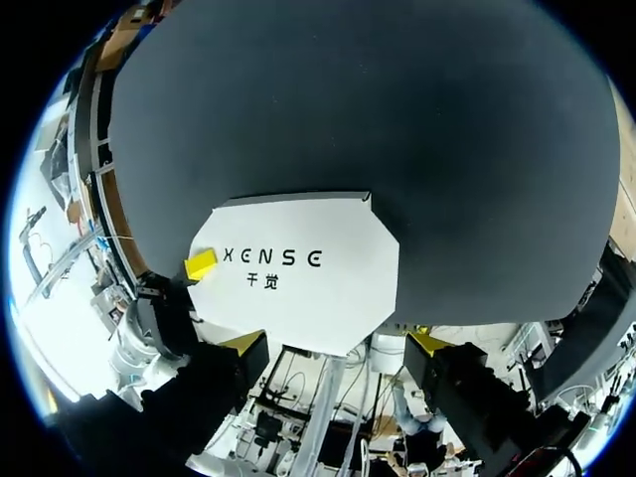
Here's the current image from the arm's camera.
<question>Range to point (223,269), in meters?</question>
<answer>0.226m</answer>
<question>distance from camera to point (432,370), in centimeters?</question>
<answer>7.2cm</answer>
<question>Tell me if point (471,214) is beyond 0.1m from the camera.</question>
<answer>yes</answer>
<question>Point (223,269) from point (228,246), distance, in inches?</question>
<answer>1.1in</answer>
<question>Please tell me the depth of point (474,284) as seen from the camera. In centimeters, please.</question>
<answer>24.3cm</answer>
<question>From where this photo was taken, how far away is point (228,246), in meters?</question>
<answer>0.229m</answer>
